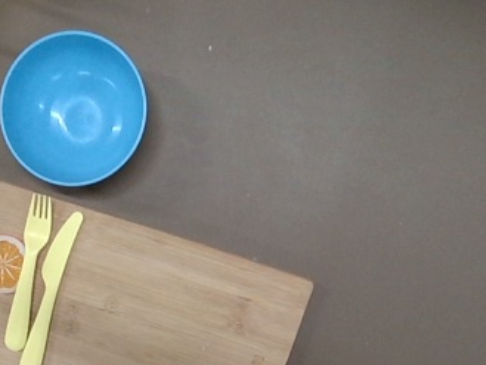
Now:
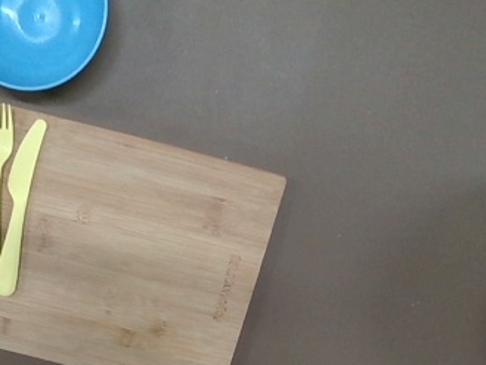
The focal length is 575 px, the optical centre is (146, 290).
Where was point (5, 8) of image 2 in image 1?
[54, 111]
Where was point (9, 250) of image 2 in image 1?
[37, 333]
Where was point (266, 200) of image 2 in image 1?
[292, 303]
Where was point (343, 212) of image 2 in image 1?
[371, 319]
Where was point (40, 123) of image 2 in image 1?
[77, 215]
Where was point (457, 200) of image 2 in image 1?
out of view
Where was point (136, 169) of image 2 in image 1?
[165, 264]
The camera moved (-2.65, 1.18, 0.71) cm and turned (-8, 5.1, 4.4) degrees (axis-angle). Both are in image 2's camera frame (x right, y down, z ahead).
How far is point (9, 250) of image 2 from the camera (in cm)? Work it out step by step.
Match in image 1: (37, 333)
Lens distortion: small
With the camera's turn undone = (37, 333) rotated by (8, -5.1, -4.4) degrees = (-16, 263)
Disparity in x = -16 - 9 = -25 px
Pixels from centre = -16 - 146 = -162 px
Depth = (focal length × move right - pixels from centre × move ahead) / disparity = (575 × (-2.65) - (-162) × 0.71) / (-25) = (-1523.75 - (-115.02)) / (-25) = -1408.73 / (-25) = 56.3 cm
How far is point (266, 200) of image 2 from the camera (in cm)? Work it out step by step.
Match in image 1: (292, 303)
Lens distortion: small
With the camera's turn undone = (292, 303) rotated by (8, -5.1, -4.4) degrees = (237, 214)
Disparity in x = 237 - 266 = -29 px
Pixels from centre = 237 - 146 = 91 px
Depth = (focal length × move right - pixels from centre × move ahead) / disparity = (575 × (-2.65) - 91 × 0.71) / (-29) = (-1523.75 - 64.61) / (-29) = -1588.36 / (-29) = 54.8 cm
